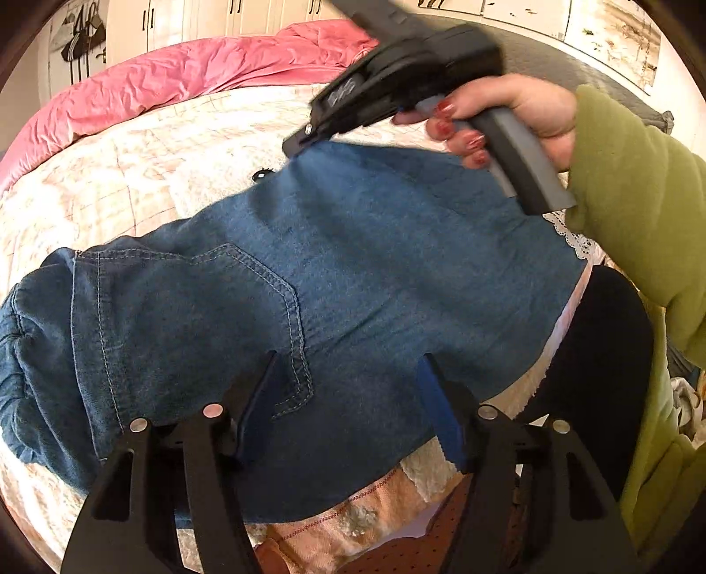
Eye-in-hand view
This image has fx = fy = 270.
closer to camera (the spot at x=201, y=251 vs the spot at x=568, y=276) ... The spot at x=201, y=251.
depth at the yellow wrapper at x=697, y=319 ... Yellow wrapper not found.
